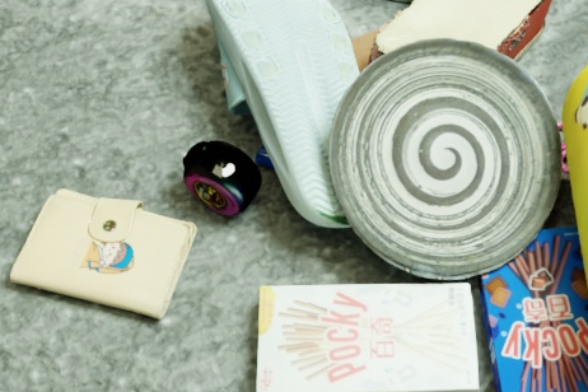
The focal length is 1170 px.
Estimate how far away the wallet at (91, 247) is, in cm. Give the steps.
Opposite edges: (30, 230), (182, 269)
Actual size ≈ 11.7 cm
Size in pixels = √((182 - 30)² + (269 - 230)²) = 157 px
Depth = focal length × actual size / size in pixels = 1170 × 11.7 / 157 = 87.2 cm
